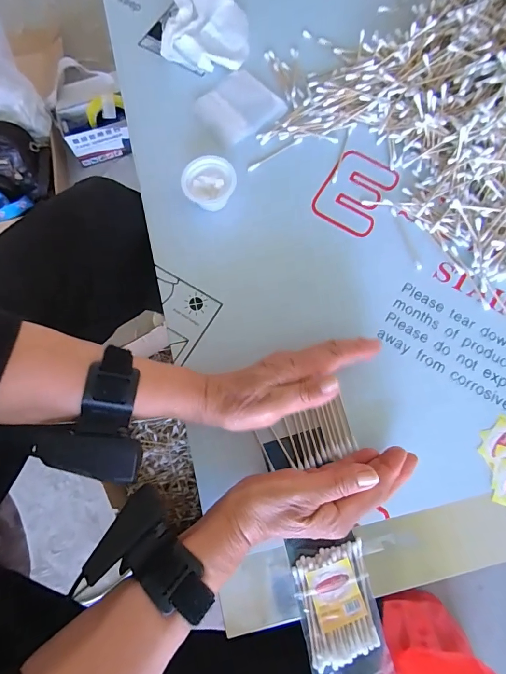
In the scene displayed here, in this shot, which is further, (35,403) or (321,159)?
(321,159)

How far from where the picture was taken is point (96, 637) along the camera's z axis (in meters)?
0.23

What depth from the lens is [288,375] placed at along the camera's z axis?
0.28m

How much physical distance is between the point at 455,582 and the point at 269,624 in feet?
2.10

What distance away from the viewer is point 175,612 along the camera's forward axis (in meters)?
0.24

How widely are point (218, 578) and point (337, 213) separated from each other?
353 millimetres

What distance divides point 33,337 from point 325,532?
0.24 m

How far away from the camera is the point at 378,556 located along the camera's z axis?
0.32m

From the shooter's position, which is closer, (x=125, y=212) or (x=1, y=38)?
(x=125, y=212)

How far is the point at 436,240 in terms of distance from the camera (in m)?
0.38

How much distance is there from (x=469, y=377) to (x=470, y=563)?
0.16 m

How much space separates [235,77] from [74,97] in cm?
66.9

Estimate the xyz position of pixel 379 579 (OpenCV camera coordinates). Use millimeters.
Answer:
(110, 210, 317)

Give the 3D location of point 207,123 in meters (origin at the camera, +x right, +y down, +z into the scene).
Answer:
(-0.051, -0.241, 0.422)

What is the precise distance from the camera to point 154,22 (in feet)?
1.51

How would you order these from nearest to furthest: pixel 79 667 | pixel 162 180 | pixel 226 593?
pixel 79 667 → pixel 226 593 → pixel 162 180

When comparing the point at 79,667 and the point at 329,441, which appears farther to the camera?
the point at 329,441

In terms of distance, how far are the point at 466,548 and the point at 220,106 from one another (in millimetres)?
508

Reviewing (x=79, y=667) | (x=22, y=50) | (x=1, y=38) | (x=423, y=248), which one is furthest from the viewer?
(x=22, y=50)

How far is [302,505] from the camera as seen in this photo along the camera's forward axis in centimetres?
25.9

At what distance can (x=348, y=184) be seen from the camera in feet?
1.33

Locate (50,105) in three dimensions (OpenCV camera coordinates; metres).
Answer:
(-0.463, -0.528, 0.860)

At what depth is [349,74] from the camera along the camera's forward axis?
1.374ft
